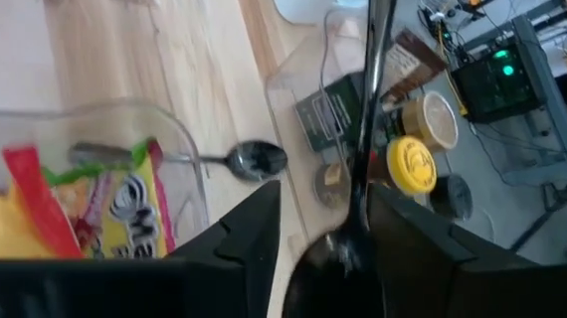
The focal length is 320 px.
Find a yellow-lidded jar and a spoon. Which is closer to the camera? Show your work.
Yellow-lidded jar: pixel (409, 157), depth ≈ 26.6 cm
Spoon: pixel (333, 288), depth ≈ 10.6 cm
Depths: 10.6 < 26.6
Closer to the camera: spoon
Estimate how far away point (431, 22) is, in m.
2.60
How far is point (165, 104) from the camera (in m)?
0.27
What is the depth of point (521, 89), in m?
2.30
